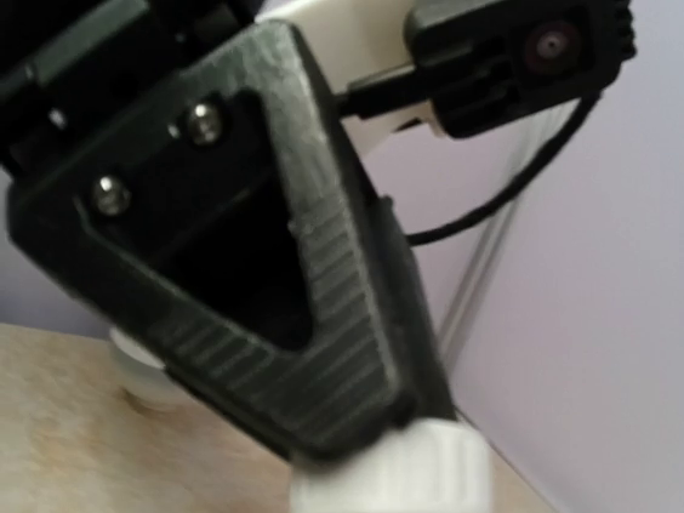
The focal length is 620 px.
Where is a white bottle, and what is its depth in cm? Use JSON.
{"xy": [403, 512], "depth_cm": 7.3}
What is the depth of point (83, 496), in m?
0.446
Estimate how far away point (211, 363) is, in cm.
8.4
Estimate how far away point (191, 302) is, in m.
0.090
